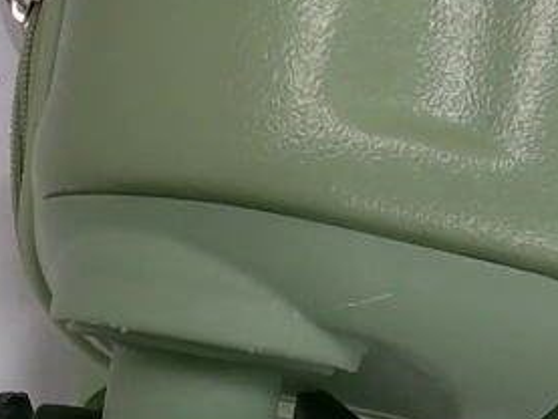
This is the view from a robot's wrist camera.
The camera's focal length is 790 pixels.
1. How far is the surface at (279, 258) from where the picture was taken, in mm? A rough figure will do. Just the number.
103
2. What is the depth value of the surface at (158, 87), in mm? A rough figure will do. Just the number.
103
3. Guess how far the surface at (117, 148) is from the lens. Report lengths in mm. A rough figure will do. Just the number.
103
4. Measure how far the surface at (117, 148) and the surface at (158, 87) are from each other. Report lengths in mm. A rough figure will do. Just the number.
9
